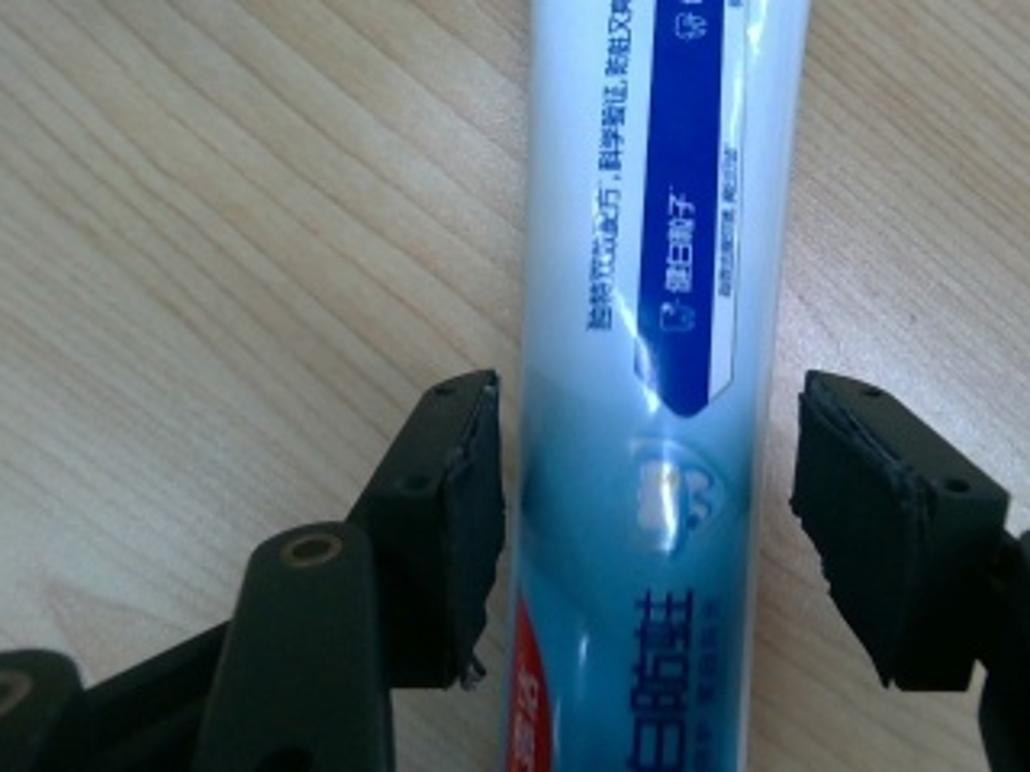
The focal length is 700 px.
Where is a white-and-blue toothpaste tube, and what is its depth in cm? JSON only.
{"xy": [664, 78], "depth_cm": 10.5}
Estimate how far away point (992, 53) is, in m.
0.13
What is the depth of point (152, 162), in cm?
13.7
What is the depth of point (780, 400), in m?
0.13
